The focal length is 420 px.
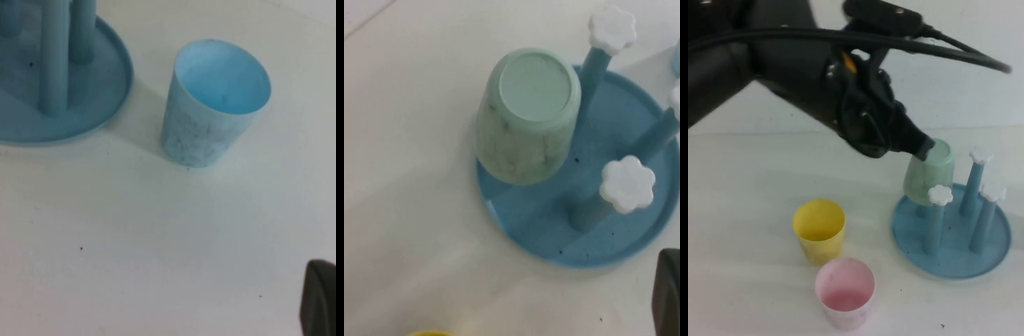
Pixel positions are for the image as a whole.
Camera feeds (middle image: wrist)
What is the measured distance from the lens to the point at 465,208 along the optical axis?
0.404 m

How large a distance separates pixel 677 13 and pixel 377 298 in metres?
0.436

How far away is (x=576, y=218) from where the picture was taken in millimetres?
379

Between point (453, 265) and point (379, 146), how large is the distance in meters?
0.138

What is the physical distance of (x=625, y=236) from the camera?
0.396 metres

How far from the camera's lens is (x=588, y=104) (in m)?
0.397

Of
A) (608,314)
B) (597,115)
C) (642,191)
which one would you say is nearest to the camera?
(642,191)

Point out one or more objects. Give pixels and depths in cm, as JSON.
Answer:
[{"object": "cup", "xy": [524, 119], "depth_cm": 26.2}]

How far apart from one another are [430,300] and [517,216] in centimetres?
10.7

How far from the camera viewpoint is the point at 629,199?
0.868 feet

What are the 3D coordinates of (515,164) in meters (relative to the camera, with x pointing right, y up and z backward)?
(0.002, 0.003, -0.301)

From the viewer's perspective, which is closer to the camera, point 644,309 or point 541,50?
point 541,50

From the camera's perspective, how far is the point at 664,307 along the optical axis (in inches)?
3.98

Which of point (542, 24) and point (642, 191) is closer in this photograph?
point (642, 191)

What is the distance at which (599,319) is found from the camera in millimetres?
375

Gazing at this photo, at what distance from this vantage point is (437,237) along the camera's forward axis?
39.4cm

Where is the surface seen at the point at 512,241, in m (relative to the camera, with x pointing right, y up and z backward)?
(0.000, -0.068, -0.391)
